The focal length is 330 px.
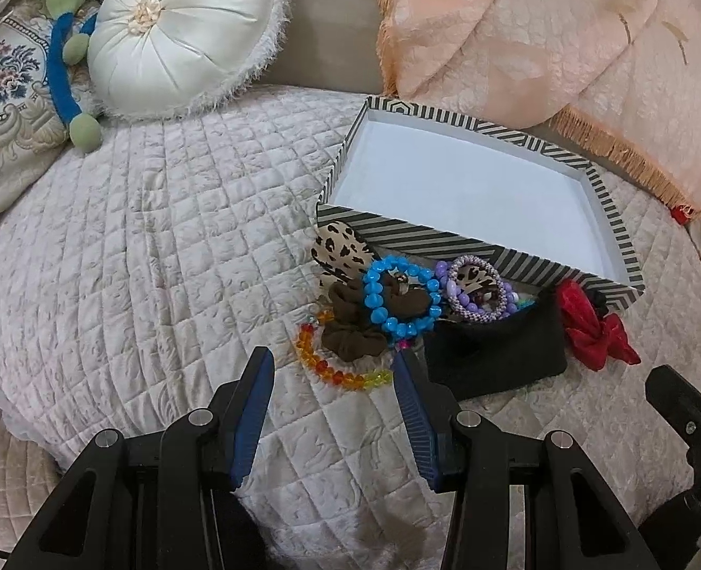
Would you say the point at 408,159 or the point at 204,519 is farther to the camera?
the point at 408,159

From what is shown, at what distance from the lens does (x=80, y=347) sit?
20.0cm

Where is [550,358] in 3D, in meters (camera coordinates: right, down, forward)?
(0.137, 0.050, 0.190)

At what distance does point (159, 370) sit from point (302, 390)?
0.105 meters

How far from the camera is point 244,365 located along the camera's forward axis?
0.670ft

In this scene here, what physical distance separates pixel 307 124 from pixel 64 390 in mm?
413

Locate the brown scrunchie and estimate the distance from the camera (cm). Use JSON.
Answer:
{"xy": [352, 328], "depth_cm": 20.4}

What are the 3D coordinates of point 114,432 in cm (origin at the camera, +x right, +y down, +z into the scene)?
(-6.1, 3.9, 6.2)

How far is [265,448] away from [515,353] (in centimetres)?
16.6

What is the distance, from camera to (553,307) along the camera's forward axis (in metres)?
0.198

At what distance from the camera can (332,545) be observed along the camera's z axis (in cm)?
15.0

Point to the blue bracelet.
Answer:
(403, 299)

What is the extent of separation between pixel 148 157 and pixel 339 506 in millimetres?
431

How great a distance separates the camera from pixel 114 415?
0.608 feet

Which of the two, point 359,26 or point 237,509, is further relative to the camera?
point 359,26

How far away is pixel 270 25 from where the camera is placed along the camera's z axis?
0.352 meters

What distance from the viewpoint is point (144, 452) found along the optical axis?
0.210ft

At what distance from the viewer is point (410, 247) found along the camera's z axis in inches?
10.24

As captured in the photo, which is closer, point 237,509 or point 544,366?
point 237,509
